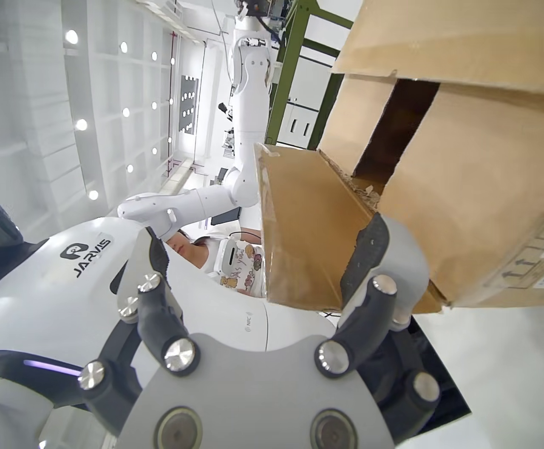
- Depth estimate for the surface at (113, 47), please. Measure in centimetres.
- 411.9cm
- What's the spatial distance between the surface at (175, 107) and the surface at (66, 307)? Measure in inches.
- 306.7in
